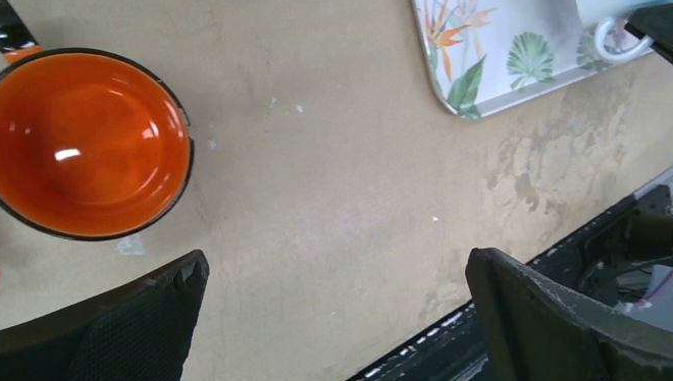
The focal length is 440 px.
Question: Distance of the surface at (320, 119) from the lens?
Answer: 349 mm.

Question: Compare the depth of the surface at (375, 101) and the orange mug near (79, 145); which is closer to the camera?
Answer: The orange mug near (79, 145).

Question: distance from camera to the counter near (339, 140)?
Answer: 357 mm.

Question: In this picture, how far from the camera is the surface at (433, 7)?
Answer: 381 mm.

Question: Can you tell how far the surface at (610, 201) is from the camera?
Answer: 532 mm.

